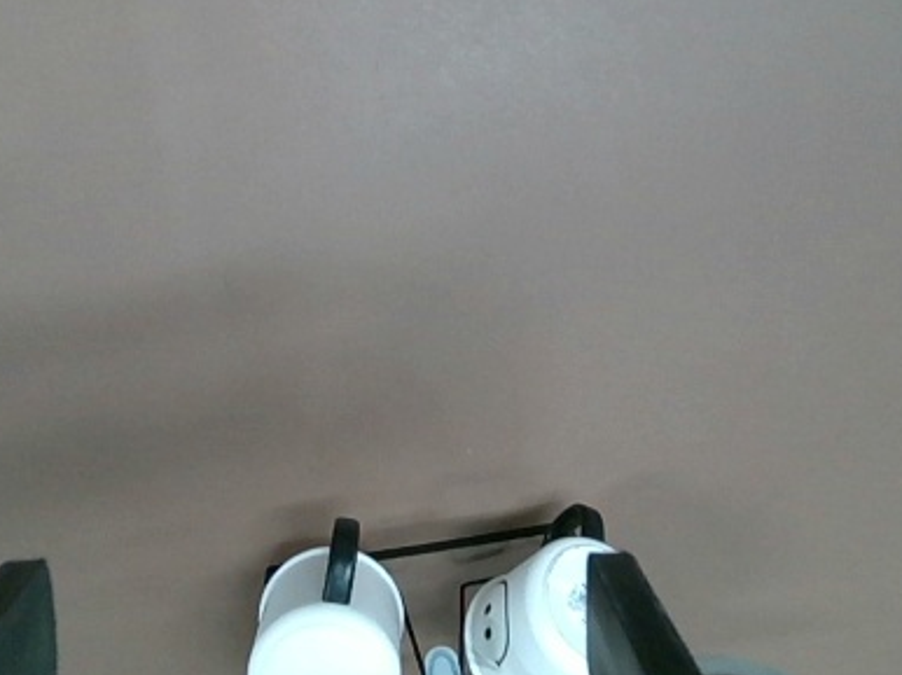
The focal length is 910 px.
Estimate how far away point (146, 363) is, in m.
0.637
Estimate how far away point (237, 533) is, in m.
0.654
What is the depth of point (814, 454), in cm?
65.8
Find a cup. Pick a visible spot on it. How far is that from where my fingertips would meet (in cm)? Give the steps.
Where the fingertips would meet: pixel (322, 571), depth ~ 16.4 cm
Cup: pixel (325, 652), depth ~ 52.9 cm
Forward = object depth - fingertip depth = 52.9 - 16.4 = 36.5 cm
Right of the fingertips ~ -2.2 cm
Down from the fingertips ~ 18.2 cm
Distance = sqrt(forward**2 + right**2 + down**2) = sqrt(36.5**2 + (-2.2)**2 + 18.2**2) = 40.8 cm
